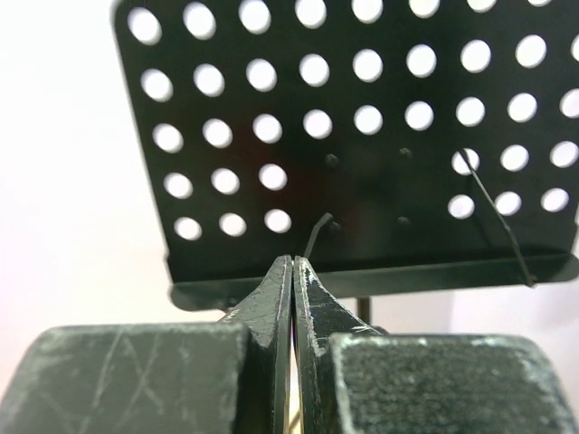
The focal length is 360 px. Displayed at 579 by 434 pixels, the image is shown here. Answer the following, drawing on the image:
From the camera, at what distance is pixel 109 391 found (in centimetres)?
3.0

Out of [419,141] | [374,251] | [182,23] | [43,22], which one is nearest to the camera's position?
[182,23]

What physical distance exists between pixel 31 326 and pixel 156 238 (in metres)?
0.281

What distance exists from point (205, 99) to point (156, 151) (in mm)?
64

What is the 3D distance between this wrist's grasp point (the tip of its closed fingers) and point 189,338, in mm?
117

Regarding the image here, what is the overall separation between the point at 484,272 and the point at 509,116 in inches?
5.69

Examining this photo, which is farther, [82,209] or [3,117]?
[82,209]

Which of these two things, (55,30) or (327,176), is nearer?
(327,176)

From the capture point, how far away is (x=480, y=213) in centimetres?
33.1

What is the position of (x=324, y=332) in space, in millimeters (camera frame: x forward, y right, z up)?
(74, 6, -23)

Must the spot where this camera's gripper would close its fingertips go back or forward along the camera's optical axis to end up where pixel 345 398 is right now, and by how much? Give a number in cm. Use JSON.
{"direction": "back", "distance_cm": 11.8}

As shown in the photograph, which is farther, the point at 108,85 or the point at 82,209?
the point at 82,209

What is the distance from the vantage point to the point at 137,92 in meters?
0.291

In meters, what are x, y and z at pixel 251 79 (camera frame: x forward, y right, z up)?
(0.288, -0.036, 0.116)

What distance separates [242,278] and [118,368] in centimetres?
33.3

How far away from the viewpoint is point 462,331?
0.727 m

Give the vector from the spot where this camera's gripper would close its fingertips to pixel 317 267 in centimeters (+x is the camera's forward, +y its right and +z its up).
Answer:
(20.5, 2.2, -2.7)

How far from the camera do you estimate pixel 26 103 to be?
472 mm

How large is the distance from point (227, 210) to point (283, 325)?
25.9 cm

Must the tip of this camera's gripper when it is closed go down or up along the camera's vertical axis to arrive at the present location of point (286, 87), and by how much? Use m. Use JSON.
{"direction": "up", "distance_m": 0.129}

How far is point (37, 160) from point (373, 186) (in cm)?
48.1

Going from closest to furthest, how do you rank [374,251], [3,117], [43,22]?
[374,251], [43,22], [3,117]

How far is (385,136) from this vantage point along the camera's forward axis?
305mm

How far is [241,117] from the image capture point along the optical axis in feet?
0.983

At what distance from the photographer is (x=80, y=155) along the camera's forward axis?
51.2 cm

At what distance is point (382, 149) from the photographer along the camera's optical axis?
310 mm

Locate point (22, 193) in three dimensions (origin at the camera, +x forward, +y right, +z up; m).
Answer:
(0.521, -0.407, 0.044)
